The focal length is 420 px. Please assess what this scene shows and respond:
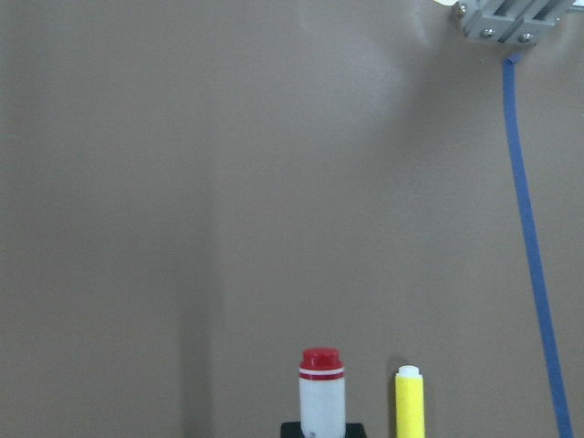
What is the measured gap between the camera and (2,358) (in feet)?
0.745

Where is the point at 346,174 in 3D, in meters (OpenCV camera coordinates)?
(0.036, -0.031, 0.281)

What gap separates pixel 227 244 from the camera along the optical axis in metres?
0.259

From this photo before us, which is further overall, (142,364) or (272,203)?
(272,203)

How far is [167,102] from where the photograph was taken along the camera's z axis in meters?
0.277

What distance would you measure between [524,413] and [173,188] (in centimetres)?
25.6

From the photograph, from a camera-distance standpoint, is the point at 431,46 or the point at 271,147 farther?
the point at 431,46

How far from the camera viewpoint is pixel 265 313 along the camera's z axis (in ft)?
0.825

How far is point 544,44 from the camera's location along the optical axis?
1.092 ft

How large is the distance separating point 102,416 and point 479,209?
263 millimetres

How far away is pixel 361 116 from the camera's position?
0.965ft

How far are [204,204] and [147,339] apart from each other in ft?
0.280

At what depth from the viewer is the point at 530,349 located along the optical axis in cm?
26.9

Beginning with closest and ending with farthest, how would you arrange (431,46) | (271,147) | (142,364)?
1. (142,364)
2. (271,147)
3. (431,46)

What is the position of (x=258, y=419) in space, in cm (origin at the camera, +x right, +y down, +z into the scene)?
(-1.9, 11.1, 23.6)

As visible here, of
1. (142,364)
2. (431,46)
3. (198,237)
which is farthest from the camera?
(431,46)

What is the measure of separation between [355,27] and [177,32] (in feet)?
0.419

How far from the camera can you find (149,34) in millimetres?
287

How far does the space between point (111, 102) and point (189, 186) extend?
7.5cm

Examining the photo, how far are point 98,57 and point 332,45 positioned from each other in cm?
16.0

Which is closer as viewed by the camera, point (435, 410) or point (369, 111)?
point (435, 410)

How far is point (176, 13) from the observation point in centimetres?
29.4

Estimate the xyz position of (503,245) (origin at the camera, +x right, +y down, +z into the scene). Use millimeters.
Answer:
(142, 16, 285)
